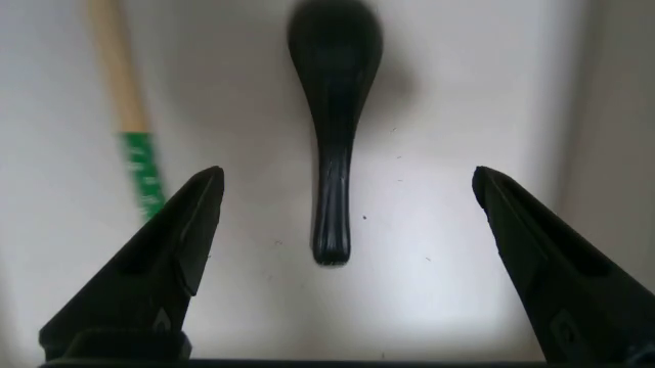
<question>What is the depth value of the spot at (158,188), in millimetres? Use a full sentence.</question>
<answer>The z-distance from the camera to the spot at (158,188) is 201 mm.</answer>
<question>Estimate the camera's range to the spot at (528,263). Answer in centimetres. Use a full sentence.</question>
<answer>In this image, the depth of the spot at (528,263) is roughly 9.2 cm.</answer>
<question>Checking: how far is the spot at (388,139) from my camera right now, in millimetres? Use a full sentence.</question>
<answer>The camera sees the spot at (388,139) at a depth of 192 mm.</answer>
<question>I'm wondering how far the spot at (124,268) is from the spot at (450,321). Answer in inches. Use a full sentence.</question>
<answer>The estimated distance from the spot at (124,268) to the spot at (450,321) is 8.5 in.</answer>
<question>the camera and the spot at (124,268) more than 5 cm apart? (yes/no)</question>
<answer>yes</answer>
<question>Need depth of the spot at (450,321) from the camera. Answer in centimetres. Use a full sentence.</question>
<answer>The camera sees the spot at (450,321) at a depth of 22.9 cm.</answer>
